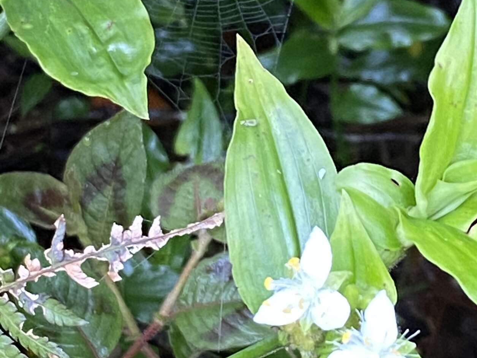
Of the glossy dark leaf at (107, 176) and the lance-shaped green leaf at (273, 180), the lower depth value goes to the lance-shaped green leaf.
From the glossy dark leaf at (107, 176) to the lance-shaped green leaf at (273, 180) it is 4.4 centimeters.
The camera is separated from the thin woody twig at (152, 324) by 20.6 centimeters.
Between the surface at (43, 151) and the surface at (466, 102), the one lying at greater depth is the surface at (43, 151).
